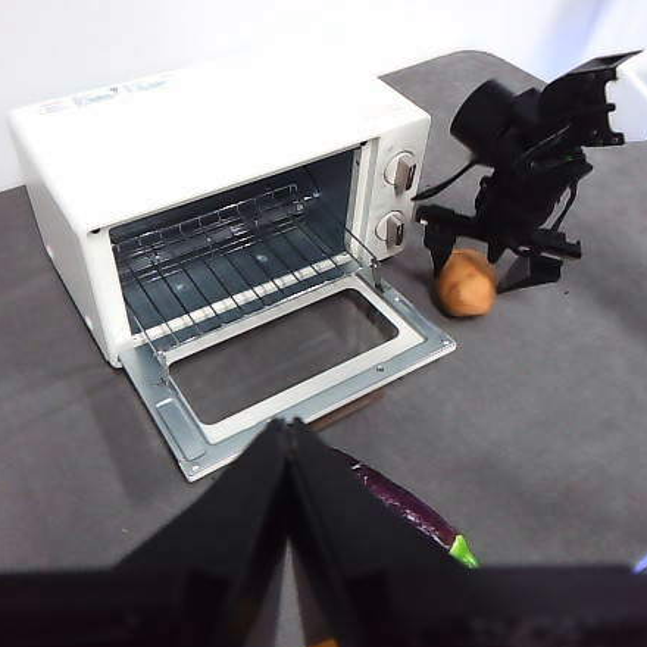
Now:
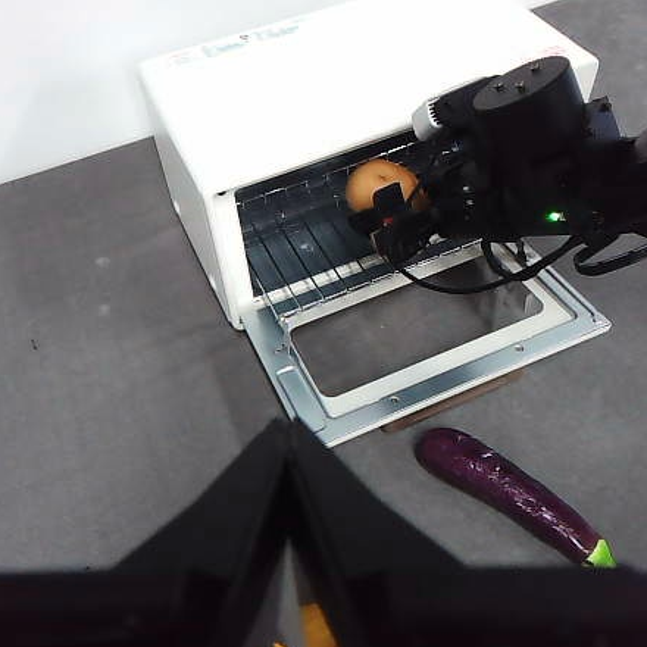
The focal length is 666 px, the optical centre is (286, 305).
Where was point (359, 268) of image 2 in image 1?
[234, 304]
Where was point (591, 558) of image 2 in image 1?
[452, 552]
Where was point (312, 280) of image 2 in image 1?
[189, 316]
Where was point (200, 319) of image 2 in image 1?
[77, 361]
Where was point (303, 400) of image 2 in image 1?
[184, 430]
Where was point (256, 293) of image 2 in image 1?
[134, 331]
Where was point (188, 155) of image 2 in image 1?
[62, 195]
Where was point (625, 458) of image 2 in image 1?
[476, 462]
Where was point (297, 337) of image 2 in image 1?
[176, 371]
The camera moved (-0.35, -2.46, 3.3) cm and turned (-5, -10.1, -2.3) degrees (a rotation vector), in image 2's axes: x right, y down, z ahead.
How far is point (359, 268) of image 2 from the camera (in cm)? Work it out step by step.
Match in image 1: (234, 304)
Lens distortion: small
Without the rotation = (234, 304) rotated by (5, 10.1, 2.3) degrees = (353, 246)
Disparity in y = 246 - 268 = -22 px
Pixels from centre = 246 - 305 = -59 px
Depth = (focal length * move down - pixels from centre * move ahead) / disparity = (666 * (-2.46) - (-59) * 3.3) / (-22) = (-1638.36 - (-194.7)) / (-22) = -1443.66 / (-22) = 65.6 cm
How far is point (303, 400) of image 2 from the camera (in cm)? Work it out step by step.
Match in image 1: (184, 430)
Lens distortion: small
Without the rotation = (184, 430) rotated by (5, 10.1, 2.3) degrees = (299, 368)
Disparity in y = 368 - 400 = -32 px
Pixels from centre = 368 - 305 = 63 px
Depth = (focal length * move down - pixels from centre * move ahead) / disparity = (666 * (-2.46) - 63 * 3.3) / (-32) = (-1638.36 - 207.9) / (-32) = -1846.26 / (-32) = 57.7 cm
